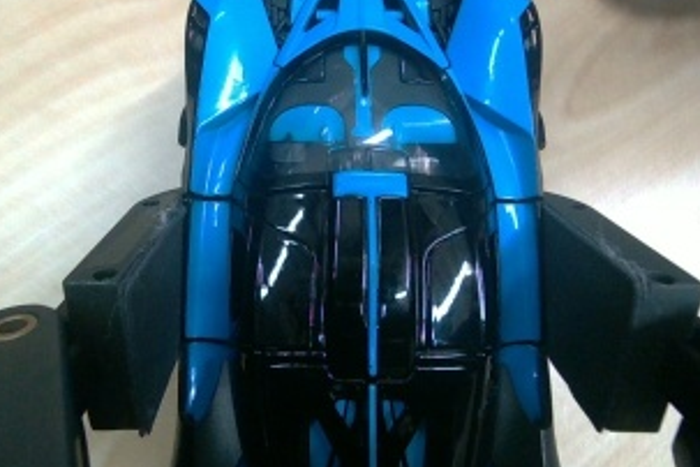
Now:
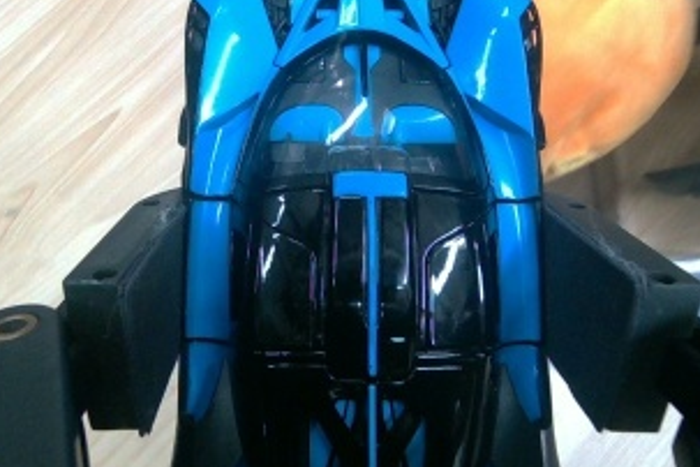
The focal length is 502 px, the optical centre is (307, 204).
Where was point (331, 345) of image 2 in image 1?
moved
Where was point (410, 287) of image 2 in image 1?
moved
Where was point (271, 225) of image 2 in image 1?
moved
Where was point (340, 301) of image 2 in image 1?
moved
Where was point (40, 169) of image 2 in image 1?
out of view
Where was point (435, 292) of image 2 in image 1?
moved
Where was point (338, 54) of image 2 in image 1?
moved
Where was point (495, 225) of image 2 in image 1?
moved
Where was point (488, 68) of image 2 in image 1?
moved
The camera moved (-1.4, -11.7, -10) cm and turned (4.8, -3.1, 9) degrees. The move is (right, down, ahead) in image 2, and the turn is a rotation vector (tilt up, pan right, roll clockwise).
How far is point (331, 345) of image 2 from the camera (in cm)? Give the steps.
Match in image 1: it moved, so can't triangulate
Estimated depth ≈ 7.2 cm
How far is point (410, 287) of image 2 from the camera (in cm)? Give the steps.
Match in image 1: it moved, so can't triangulate
Estimated depth ≈ 7.3 cm
